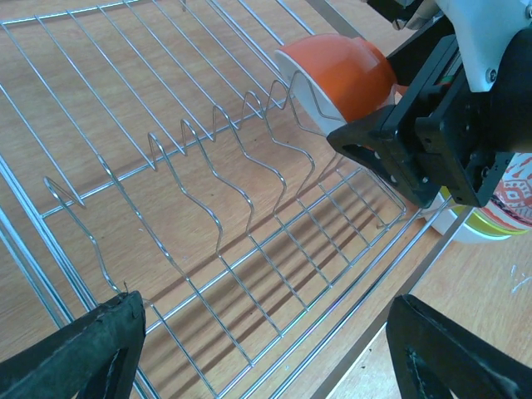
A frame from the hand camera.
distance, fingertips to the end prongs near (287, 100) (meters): 0.329
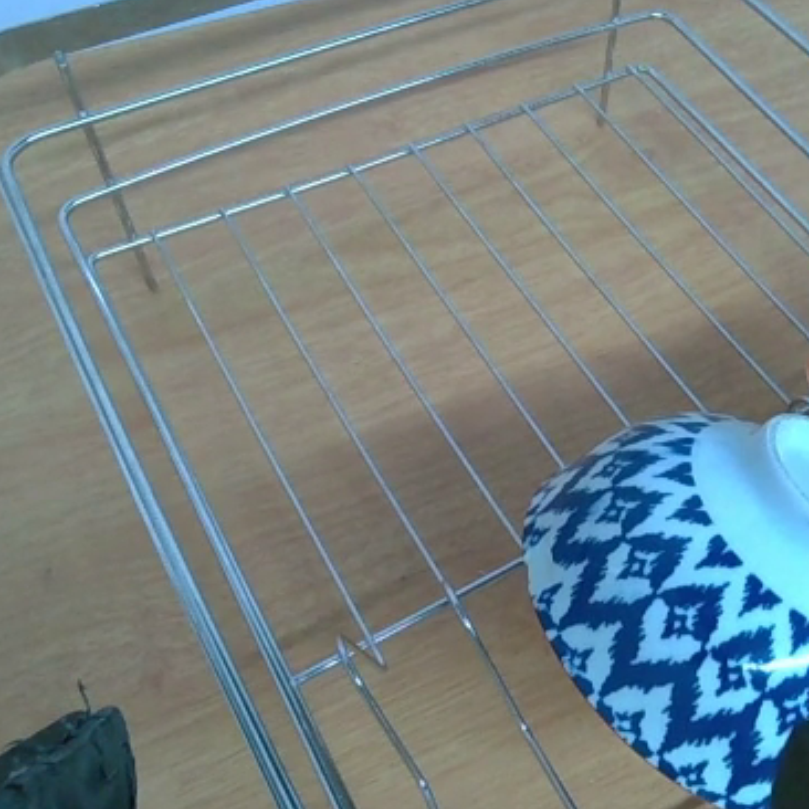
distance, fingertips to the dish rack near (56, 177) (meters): 0.390
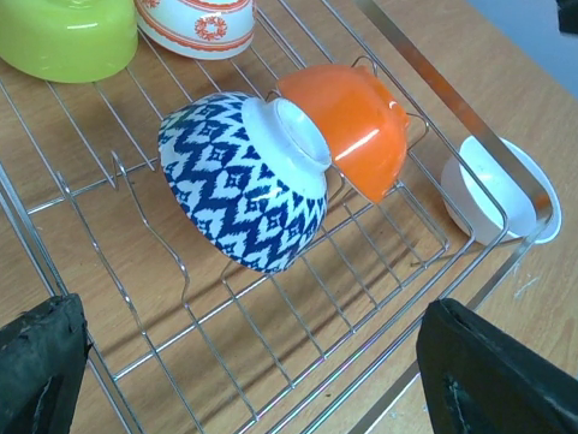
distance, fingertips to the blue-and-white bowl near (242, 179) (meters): 0.140
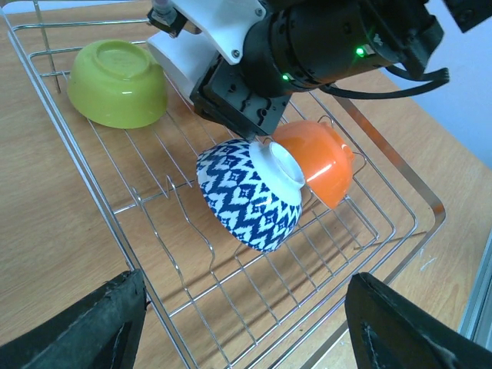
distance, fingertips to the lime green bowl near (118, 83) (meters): 0.289
